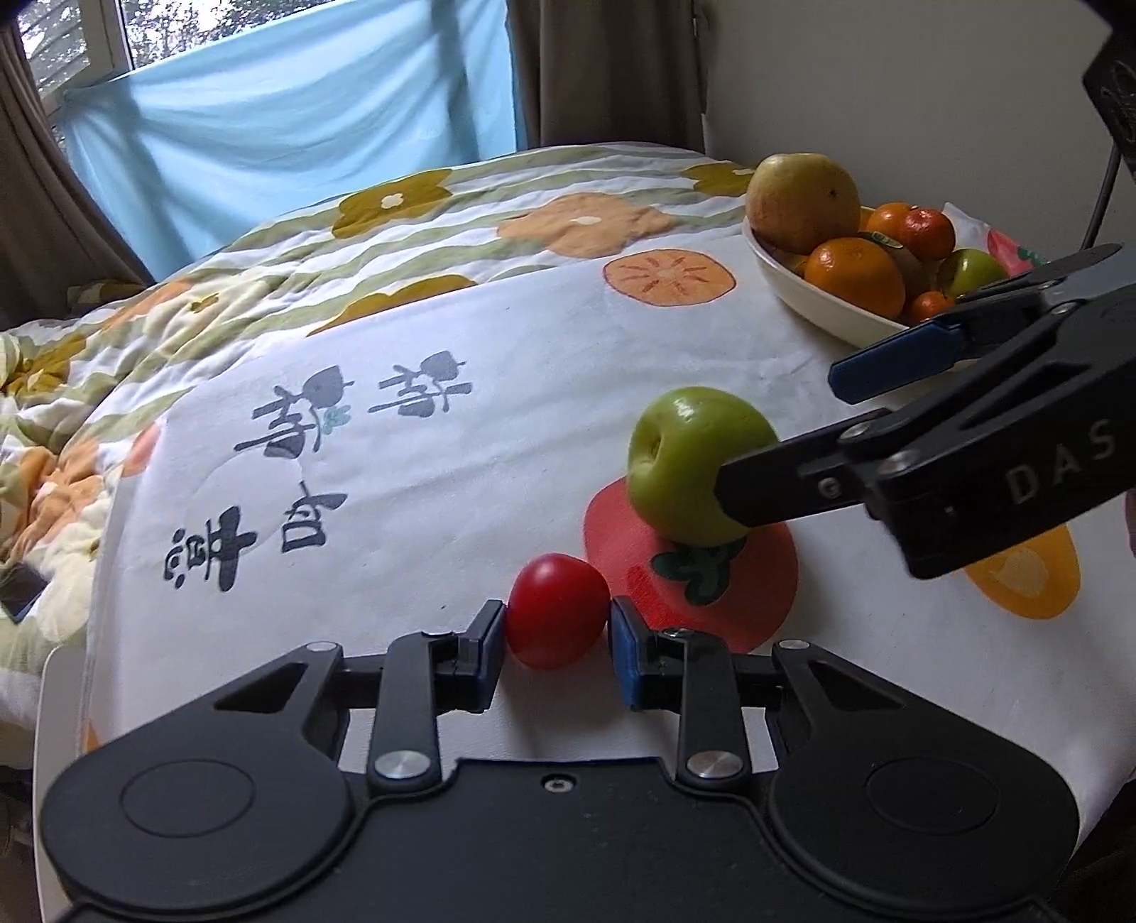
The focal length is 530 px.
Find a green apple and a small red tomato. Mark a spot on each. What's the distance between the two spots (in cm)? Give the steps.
Green apple: at (692, 431), depth ≈ 15.8 cm
Small red tomato: at (558, 601), depth ≈ 13.9 cm
Offset across the image ≈ 6.2 cm
Depth offset = 15.8 − 13.9 = 1.9 cm
Total distance = √(offset across the image² + depth offset²) = √(6.2² + 1.9²) = 6.5 cm
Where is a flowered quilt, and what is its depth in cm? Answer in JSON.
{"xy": [503, 200], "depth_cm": 90.9}
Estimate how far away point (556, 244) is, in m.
0.748
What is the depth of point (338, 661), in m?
0.092
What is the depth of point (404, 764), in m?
0.062
